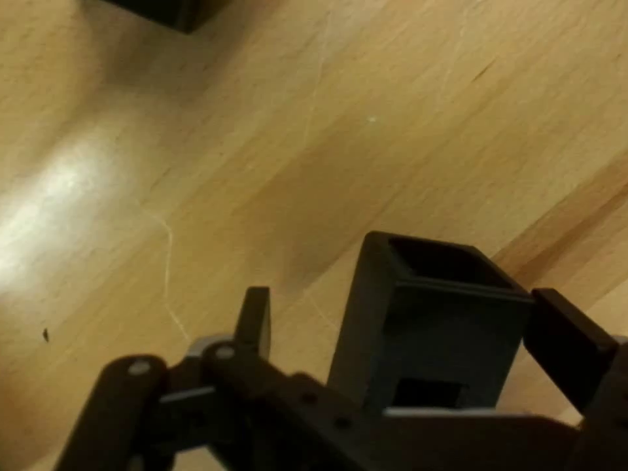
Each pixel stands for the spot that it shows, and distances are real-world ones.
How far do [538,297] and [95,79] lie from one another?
153 mm

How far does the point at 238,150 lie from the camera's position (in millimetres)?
158

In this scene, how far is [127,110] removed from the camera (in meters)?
0.150

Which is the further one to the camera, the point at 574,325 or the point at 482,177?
the point at 482,177

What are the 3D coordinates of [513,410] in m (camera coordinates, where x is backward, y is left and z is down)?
(-0.205, -0.085, 0.075)

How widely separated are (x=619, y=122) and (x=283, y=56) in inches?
4.64

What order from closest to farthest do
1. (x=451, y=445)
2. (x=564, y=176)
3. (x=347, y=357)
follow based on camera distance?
(x=451, y=445) < (x=347, y=357) < (x=564, y=176)

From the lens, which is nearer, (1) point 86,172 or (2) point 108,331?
(1) point 86,172

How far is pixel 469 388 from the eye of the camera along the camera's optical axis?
0.138 metres

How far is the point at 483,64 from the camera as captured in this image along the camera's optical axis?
15.6 cm

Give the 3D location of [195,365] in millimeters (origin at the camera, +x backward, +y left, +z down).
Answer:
(-116, 29, 31)

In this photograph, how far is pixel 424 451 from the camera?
0.260 feet

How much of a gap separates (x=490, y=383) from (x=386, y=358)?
33mm

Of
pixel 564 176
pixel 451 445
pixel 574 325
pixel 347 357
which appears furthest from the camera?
pixel 564 176

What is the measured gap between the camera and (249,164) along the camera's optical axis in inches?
6.32

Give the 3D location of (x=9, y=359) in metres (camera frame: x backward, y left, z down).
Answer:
(-0.177, 0.113, 0.046)

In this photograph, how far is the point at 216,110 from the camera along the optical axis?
0.153m

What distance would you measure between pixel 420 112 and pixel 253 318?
0.286 ft

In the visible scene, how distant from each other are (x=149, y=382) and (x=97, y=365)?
95 millimetres

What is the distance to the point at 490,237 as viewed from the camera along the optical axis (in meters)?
0.179

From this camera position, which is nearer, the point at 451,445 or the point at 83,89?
the point at 451,445

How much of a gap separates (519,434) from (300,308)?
102 millimetres

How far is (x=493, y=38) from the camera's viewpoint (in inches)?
6.06
